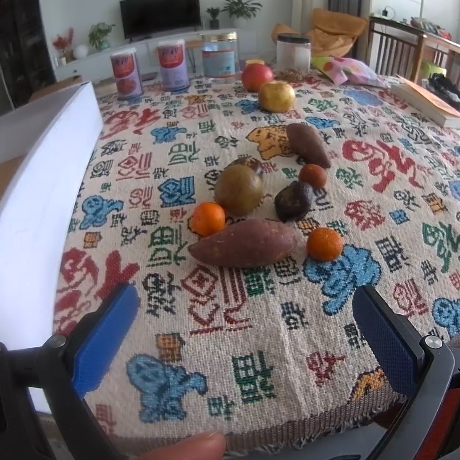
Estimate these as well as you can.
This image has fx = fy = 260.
Q: In the image, to move the large sweet potato seen at [250, 243] to the red apple seen at [257, 74], is the direction down or up?
A: Up
Q: The red apple seen at [257, 74] is the target. Does the large sweet potato seen at [250, 243] need to go farther from the camera or closer to it to reach it? Answer with one word.
A: Farther
Q: is the large sweet potato seen at [250, 243] too wide for a gripper opening of 2 cm? Reply YES or NO.
A: YES
